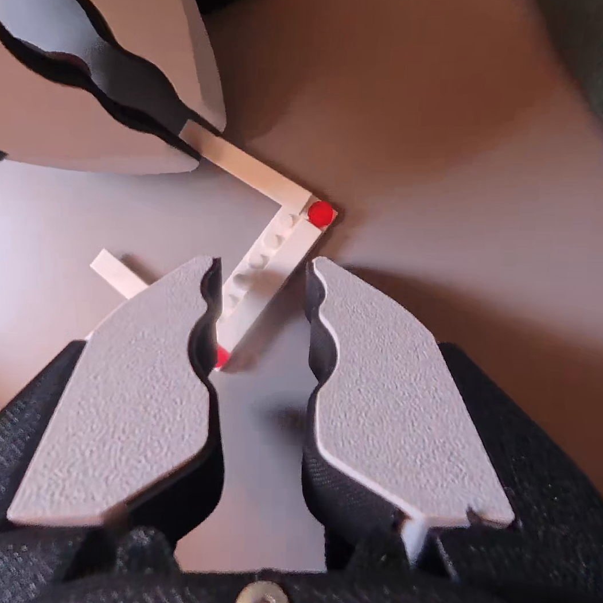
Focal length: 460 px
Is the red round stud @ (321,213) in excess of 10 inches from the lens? no
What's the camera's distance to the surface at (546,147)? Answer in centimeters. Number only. 14.7
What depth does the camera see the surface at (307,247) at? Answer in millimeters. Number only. 148
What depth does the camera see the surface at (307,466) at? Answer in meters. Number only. 0.079
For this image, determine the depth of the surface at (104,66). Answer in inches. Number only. 6.2
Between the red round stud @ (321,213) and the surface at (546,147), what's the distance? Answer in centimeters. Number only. 7.1
